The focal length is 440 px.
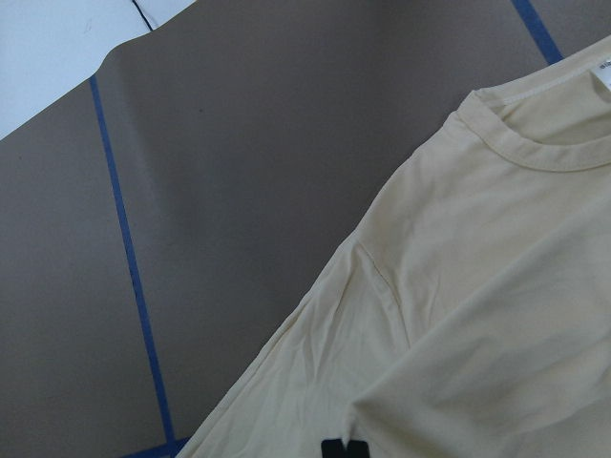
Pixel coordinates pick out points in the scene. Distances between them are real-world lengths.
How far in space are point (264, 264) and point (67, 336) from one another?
24.0cm

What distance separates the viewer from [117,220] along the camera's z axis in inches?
17.78

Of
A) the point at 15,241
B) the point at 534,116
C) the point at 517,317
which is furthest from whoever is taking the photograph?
the point at 15,241

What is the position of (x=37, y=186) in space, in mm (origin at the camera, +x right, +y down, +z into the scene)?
(-311, -47, 509)

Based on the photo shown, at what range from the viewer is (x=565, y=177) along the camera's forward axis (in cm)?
29.4

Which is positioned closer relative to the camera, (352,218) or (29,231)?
(352,218)

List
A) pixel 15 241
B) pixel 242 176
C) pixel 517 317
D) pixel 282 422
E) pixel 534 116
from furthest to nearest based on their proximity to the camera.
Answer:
1. pixel 15 241
2. pixel 242 176
3. pixel 282 422
4. pixel 534 116
5. pixel 517 317

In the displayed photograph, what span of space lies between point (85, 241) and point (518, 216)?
413mm

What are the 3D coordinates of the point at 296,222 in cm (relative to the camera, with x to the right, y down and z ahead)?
(-0.9, -0.4, 37.1)

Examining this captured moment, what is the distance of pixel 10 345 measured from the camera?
48.9 centimetres

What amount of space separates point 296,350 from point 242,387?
5.9 centimetres

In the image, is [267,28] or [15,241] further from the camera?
[15,241]

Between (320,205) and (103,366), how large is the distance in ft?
0.882

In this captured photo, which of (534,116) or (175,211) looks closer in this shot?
(534,116)

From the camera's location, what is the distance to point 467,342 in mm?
241

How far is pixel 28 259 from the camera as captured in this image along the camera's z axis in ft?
1.634

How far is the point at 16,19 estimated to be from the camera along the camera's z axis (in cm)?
74.6

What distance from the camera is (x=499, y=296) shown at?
25.2 cm

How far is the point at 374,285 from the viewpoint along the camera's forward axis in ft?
1.088

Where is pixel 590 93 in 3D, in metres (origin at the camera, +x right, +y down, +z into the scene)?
(0.190, -0.089, 0.294)

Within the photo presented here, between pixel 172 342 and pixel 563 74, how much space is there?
0.379 m

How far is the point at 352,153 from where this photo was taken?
0.360m

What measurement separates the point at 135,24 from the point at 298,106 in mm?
386
